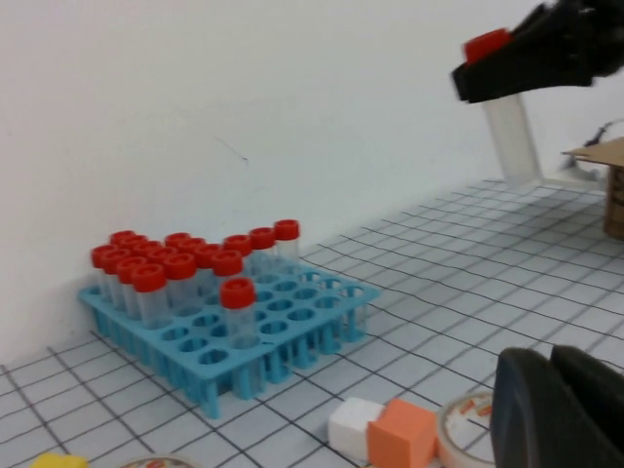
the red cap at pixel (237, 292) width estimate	3 centimeters
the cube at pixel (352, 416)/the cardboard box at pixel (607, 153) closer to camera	the cube
